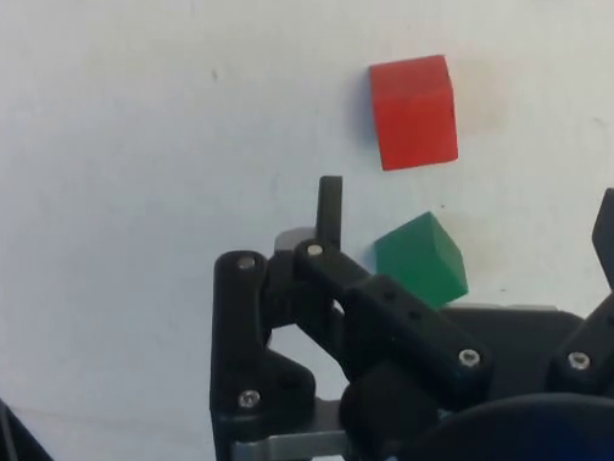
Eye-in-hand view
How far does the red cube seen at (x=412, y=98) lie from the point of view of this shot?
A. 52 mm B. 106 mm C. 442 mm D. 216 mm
C
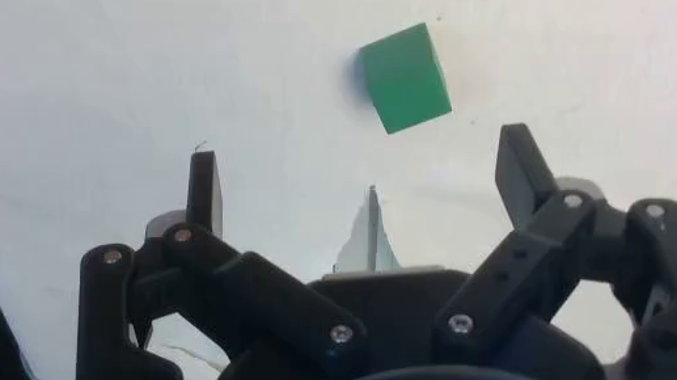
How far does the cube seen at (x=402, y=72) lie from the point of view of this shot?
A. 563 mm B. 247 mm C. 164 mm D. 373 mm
A
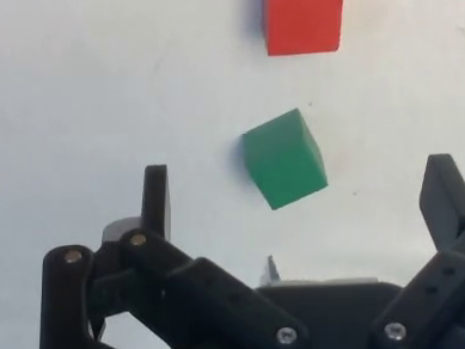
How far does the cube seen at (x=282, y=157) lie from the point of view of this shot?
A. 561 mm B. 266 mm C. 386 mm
A
